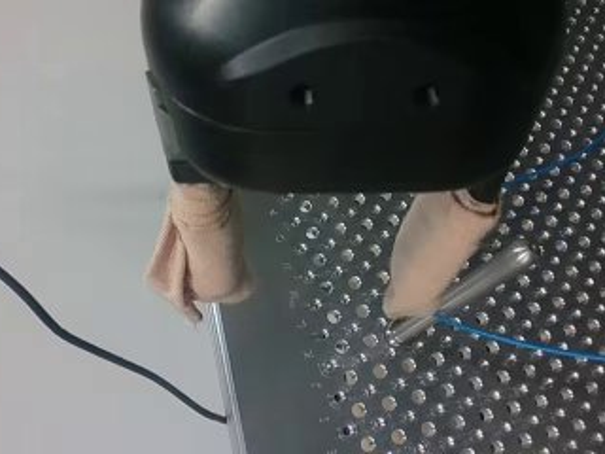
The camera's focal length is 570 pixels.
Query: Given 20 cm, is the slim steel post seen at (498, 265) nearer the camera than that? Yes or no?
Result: No.
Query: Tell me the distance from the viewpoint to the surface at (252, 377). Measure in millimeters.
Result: 346
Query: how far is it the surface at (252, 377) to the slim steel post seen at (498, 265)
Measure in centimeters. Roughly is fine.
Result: 17
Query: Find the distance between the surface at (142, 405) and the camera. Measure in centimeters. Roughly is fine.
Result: 34
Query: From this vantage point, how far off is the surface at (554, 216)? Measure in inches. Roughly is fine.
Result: 17
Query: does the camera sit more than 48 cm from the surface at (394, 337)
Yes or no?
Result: No.
